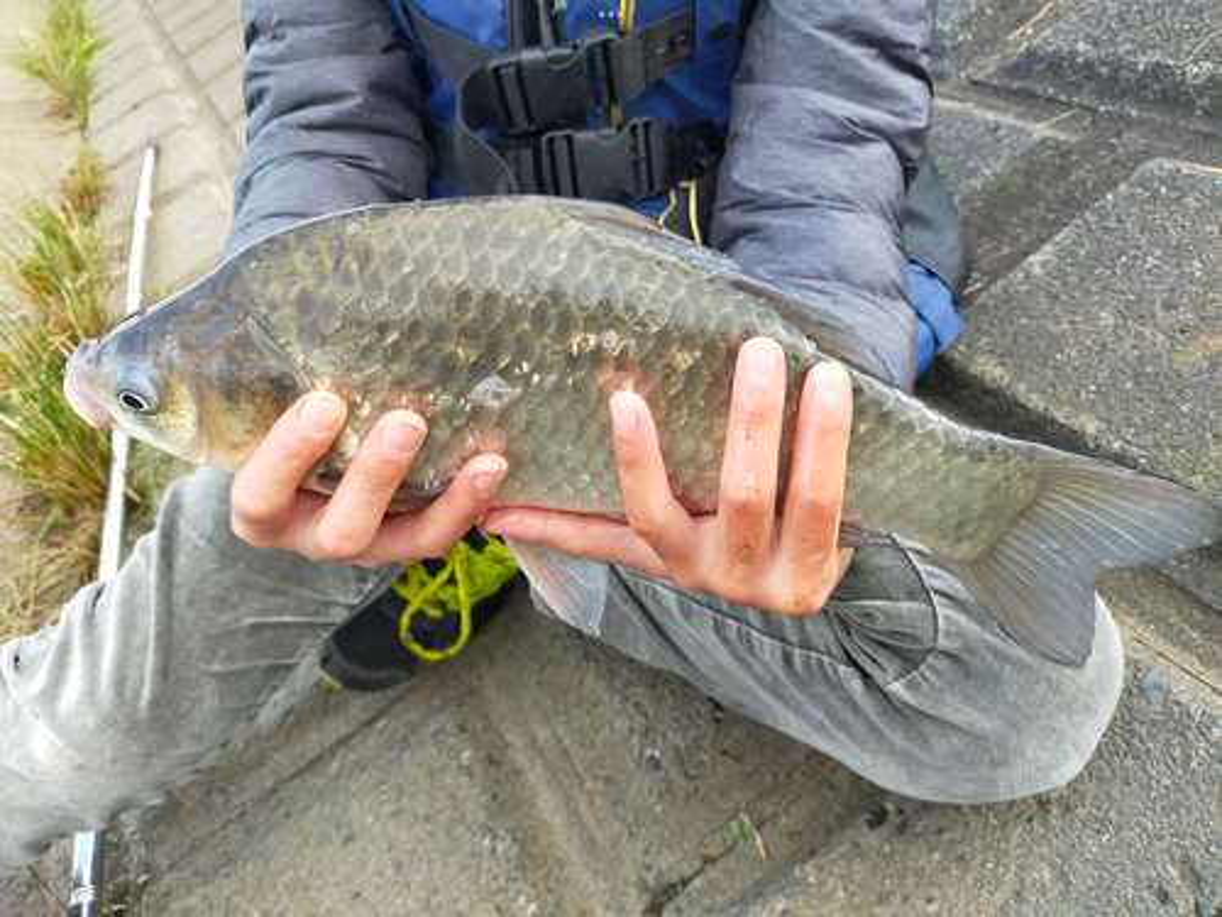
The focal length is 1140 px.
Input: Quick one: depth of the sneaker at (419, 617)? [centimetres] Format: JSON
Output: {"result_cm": 54.0}
